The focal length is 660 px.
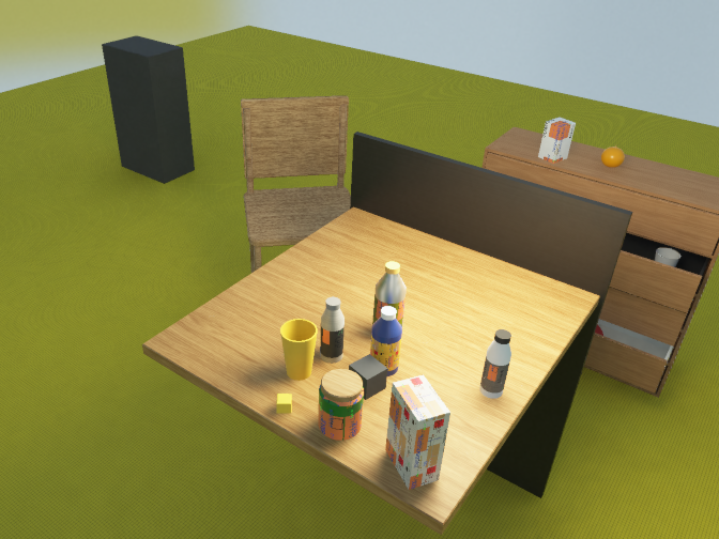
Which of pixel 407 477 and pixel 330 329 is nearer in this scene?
pixel 407 477

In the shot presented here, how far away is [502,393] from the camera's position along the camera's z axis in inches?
52.81

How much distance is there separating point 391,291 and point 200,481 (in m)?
1.069

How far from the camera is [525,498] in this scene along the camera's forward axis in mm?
2072

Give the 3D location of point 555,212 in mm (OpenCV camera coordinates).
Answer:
(474, -138, 1624)

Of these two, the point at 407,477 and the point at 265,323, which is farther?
the point at 265,323

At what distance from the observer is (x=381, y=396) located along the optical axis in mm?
1323

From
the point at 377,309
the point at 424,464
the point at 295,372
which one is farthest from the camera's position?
the point at 377,309

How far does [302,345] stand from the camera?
50.57 inches

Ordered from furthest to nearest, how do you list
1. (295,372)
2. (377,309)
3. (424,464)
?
(377,309)
(295,372)
(424,464)

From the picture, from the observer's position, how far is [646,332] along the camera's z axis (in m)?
2.269

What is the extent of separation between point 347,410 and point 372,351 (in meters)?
0.203

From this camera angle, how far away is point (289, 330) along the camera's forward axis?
1.337 m

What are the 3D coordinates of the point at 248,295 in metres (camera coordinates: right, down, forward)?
(-0.268, 0.064, 1.583)

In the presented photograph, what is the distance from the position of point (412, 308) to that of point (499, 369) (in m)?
0.332

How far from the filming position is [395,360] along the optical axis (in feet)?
4.450

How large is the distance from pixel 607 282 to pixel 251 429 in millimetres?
1254

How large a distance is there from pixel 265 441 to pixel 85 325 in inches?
39.09

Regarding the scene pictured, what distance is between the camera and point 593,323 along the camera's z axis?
5.580ft

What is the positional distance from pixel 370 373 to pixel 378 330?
0.284ft

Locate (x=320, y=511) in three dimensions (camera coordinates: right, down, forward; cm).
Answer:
(-11.8, 73.2, 198.4)

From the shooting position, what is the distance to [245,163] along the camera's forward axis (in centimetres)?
264.0
